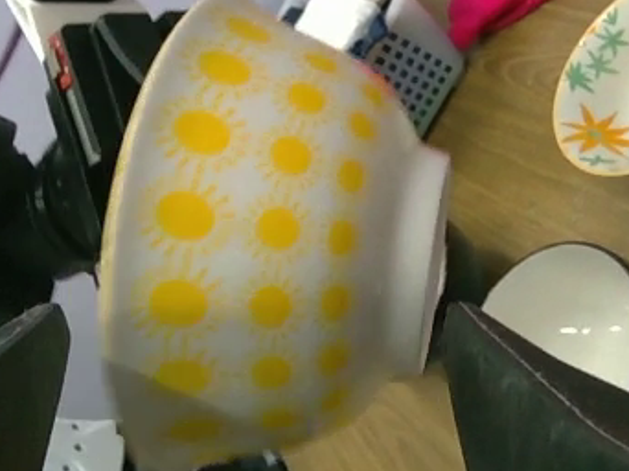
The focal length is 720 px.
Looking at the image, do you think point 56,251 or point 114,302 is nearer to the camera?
point 114,302

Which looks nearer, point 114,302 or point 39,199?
point 114,302

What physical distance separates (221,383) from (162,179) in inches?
1.61

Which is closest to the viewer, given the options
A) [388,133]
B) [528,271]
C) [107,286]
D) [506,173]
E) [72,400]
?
[107,286]

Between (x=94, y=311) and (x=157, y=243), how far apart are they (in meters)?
0.777

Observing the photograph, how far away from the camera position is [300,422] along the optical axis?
151 millimetres

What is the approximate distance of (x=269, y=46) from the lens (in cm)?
14.6

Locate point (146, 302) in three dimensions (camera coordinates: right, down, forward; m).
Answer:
(-0.031, 0.012, 0.131)

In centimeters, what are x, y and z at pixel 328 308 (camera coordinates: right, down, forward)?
(0.2, 1.4, 13.9)

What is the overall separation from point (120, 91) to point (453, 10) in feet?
1.483

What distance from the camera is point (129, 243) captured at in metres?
0.128

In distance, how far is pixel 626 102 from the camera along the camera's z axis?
1.404 feet

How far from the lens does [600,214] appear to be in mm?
449

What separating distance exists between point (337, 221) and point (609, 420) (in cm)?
6.4

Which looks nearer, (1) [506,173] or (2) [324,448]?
(1) [506,173]

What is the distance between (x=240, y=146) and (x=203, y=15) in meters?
0.031

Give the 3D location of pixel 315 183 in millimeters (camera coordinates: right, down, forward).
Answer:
(0, -10, 136)

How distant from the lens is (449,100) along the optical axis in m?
0.635

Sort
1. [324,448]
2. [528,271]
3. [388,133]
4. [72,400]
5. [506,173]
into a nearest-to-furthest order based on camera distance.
1. [388,133]
2. [528,271]
3. [506,173]
4. [324,448]
5. [72,400]

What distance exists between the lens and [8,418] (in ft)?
0.390

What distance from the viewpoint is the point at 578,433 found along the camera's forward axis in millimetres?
82

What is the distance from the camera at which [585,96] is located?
0.430 metres

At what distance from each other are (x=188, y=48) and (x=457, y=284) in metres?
0.336
